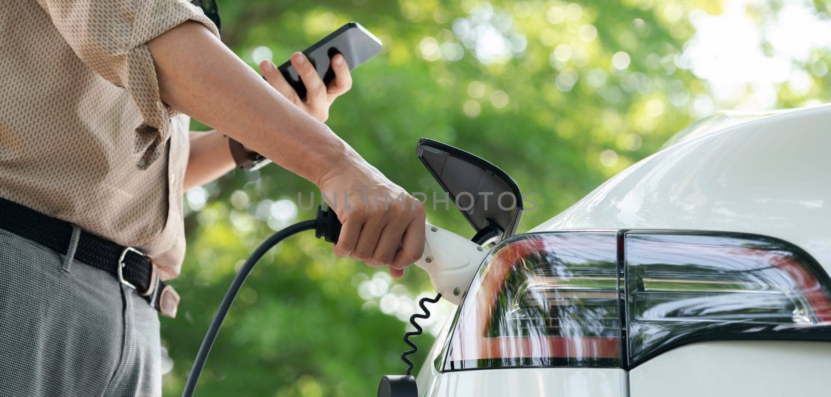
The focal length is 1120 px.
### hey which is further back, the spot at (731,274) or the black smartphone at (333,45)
black smartphone at (333,45)

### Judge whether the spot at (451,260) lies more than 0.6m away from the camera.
yep

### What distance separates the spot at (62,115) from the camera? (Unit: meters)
1.21

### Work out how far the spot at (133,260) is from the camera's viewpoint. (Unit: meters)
1.33

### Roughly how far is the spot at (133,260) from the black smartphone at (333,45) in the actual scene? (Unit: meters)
0.42

